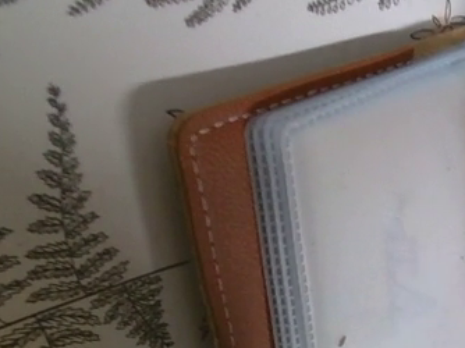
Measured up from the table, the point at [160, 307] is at zero centimetres.
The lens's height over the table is eight centimetres.
